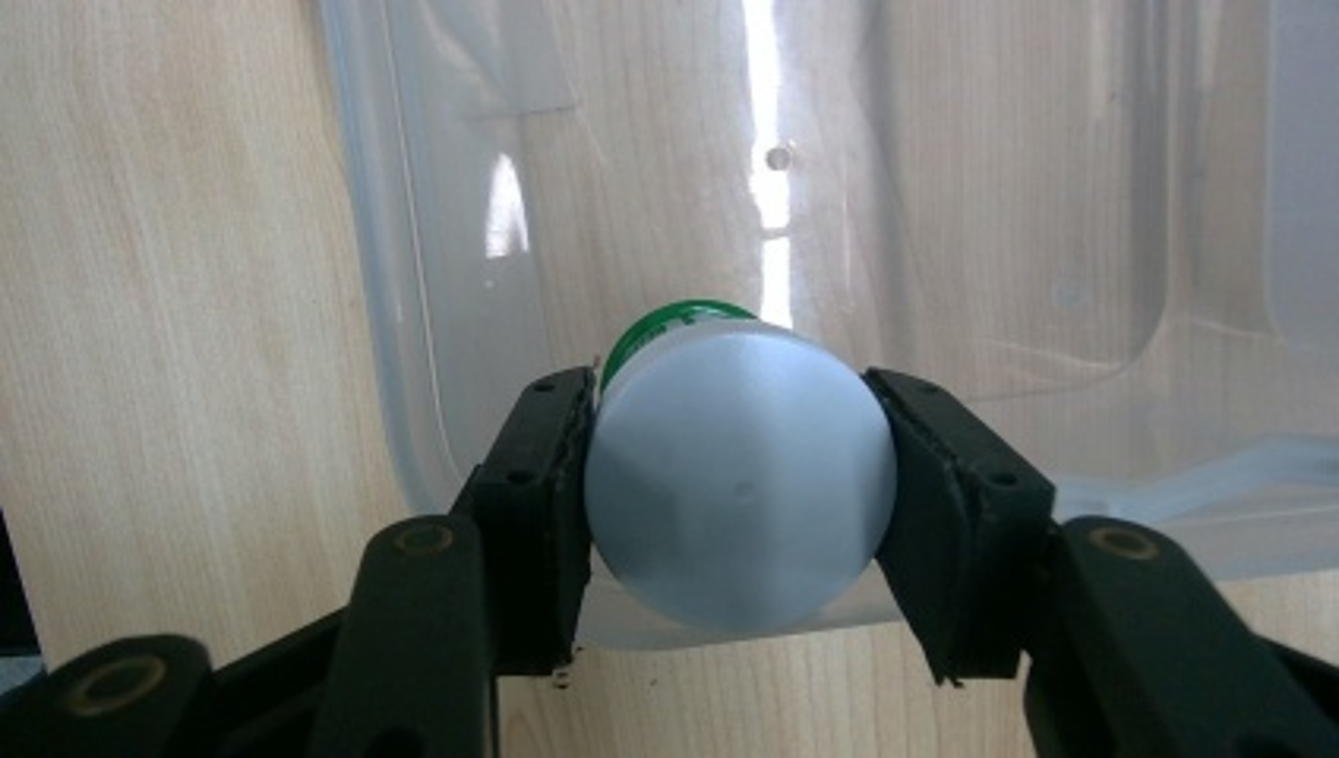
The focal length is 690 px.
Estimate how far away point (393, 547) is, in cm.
6.8
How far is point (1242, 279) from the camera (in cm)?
19.4
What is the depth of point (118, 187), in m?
0.18
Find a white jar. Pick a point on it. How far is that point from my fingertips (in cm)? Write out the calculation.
Where the fingertips would meet: pixel (722, 418), depth ≈ 11.2 cm
White jar: pixel (737, 487), depth ≈ 8.6 cm
Forward = object depth - fingertip depth = 8.6 - 11.2 = -2.6 cm
Right of the fingertips ≈ 0.0 cm
Down from the fingertips ≈ 0.7 cm
Straight-line distance = √(forward² + right² + down²) = √((-2.6)² + 0.0² + 0.7²) = 2.7 cm
